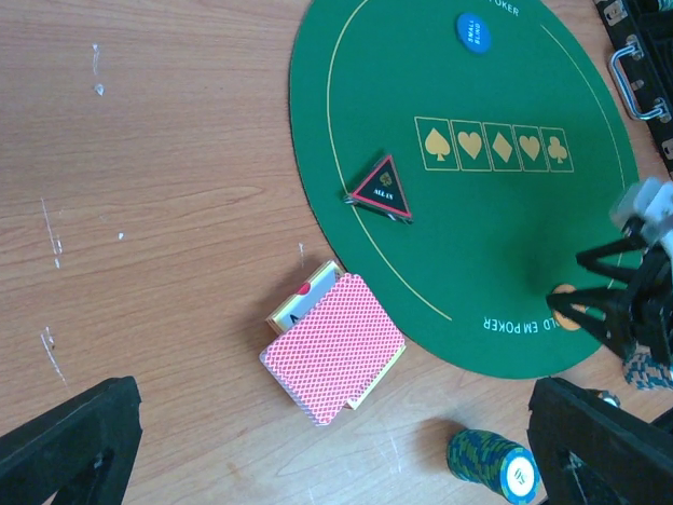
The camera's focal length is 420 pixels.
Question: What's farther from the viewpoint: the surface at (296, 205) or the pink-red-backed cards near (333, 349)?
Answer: The surface at (296, 205), it's more distant.

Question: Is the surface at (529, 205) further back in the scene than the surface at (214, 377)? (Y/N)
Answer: Y.

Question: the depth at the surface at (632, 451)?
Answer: About 64 millimetres.

